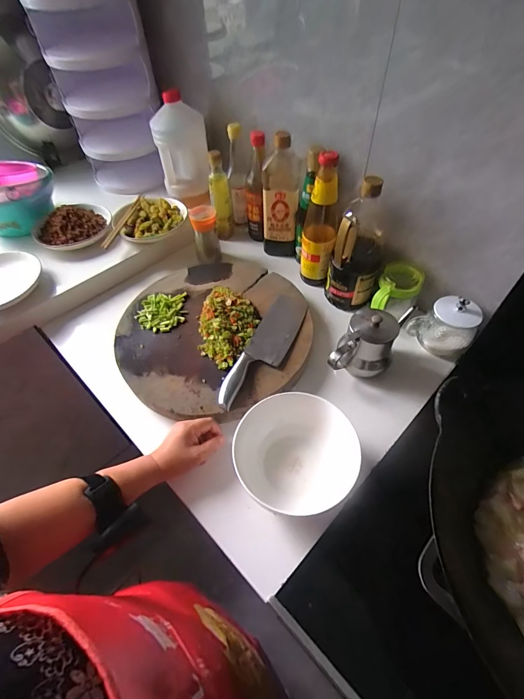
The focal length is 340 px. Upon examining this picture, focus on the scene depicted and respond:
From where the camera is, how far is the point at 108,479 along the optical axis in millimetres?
447

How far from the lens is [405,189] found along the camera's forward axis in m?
0.617

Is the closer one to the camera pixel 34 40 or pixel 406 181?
pixel 406 181

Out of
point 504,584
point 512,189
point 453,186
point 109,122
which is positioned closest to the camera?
point 504,584

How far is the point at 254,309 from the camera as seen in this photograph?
0.692 m

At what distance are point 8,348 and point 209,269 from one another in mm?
454

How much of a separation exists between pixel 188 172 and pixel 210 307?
1.578 feet

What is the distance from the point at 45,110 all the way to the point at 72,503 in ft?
3.594

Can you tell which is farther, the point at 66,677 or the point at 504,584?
the point at 504,584

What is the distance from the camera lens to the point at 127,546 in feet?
4.085

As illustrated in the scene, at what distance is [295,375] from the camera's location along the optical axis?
614 millimetres

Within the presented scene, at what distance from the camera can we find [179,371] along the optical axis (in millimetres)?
613

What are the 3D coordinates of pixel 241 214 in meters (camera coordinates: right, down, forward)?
(-0.053, -0.359, 0.913)

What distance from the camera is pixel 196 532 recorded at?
1.278m

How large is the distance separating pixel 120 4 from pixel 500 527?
1.141 meters

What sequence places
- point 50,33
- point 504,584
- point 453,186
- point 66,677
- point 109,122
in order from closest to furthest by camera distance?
point 66,677, point 504,584, point 453,186, point 50,33, point 109,122

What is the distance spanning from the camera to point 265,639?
1039 mm

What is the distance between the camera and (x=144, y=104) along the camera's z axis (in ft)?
2.901

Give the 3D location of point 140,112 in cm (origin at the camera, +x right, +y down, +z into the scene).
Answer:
(-30.8, -60.0, 87.2)

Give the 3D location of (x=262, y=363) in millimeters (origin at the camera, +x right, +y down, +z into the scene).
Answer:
(0, 25, 612)

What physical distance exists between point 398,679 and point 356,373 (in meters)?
0.483

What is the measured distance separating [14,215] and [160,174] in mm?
406
